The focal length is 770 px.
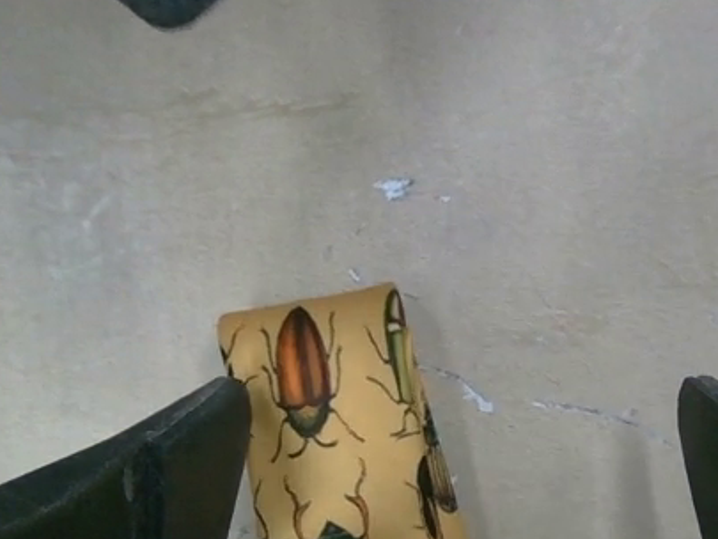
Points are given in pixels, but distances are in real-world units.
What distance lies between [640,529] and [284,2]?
0.152 m

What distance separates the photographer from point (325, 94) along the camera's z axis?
0.189m

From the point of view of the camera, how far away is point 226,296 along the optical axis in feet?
0.604

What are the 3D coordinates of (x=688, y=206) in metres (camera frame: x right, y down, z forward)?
(0.082, -0.016, 0.183)

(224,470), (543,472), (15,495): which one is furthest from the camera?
(543,472)

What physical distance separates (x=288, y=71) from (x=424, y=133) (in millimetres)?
35

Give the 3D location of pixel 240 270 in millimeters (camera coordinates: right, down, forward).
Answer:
(-27, 0, 185)

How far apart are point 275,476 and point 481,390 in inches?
2.19

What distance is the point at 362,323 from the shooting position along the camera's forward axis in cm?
15.6

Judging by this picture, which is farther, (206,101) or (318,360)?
(206,101)

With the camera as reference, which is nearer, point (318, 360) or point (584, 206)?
point (318, 360)

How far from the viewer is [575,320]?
0.592 ft

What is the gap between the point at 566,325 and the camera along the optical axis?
18.0 cm

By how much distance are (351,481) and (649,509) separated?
0.258 ft

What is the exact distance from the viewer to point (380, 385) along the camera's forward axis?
0.151m

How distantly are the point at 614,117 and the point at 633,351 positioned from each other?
58mm

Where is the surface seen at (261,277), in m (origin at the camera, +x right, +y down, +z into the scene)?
(-0.022, 0.002, 0.184)

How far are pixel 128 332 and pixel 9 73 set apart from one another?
6.6 cm

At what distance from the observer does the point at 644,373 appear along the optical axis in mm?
178

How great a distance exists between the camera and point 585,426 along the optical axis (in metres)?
0.177

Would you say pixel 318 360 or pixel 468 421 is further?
pixel 468 421

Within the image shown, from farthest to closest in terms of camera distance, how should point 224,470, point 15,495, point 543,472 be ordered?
point 543,472 → point 224,470 → point 15,495

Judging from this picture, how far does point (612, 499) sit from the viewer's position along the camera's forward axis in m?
0.175
